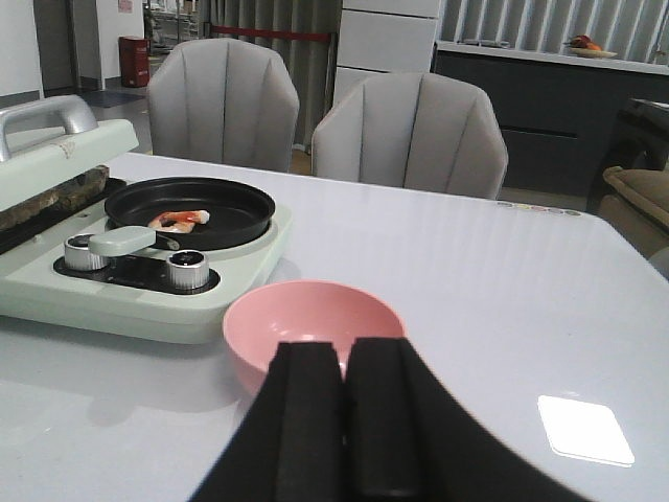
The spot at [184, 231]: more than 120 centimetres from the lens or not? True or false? false
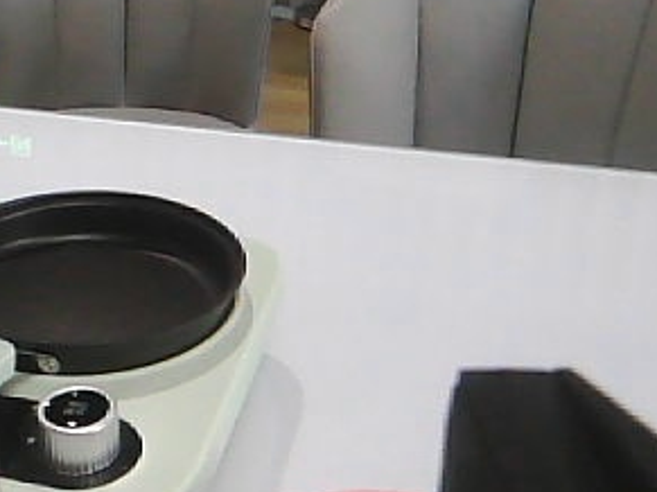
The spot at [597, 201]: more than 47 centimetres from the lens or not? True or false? true
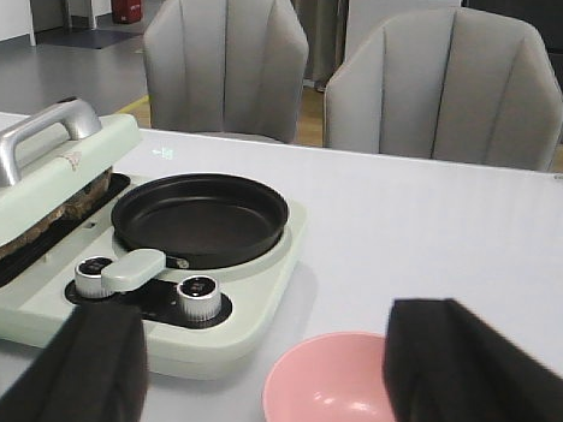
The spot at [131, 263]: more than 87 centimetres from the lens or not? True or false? false
